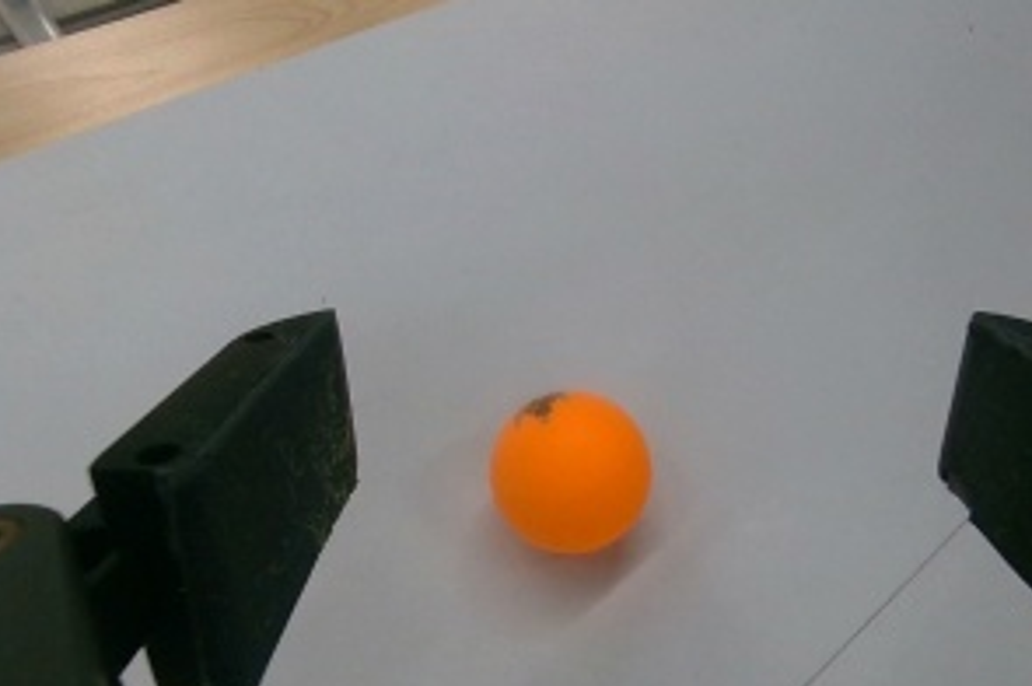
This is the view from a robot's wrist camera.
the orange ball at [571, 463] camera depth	0.17 m
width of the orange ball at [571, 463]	0.04 m
